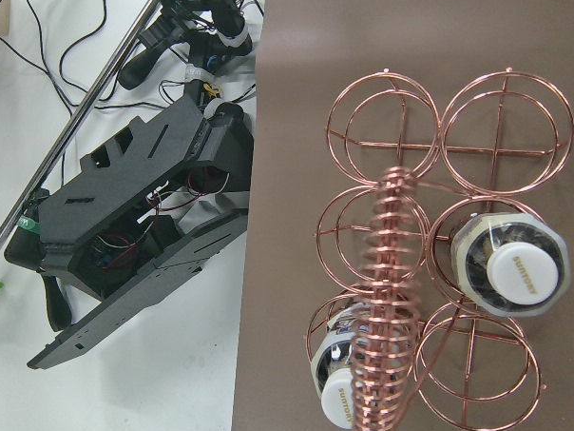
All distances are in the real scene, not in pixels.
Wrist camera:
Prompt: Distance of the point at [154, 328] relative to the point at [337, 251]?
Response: It's about 14.2 inches.

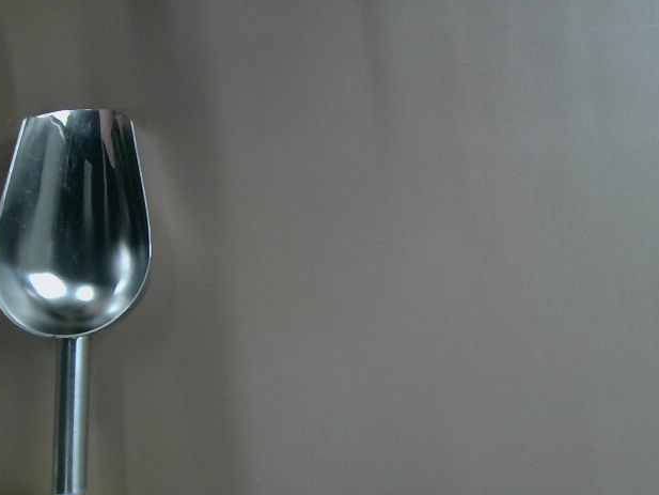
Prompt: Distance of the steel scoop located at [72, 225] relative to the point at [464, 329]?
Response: It's about 10.7 inches.

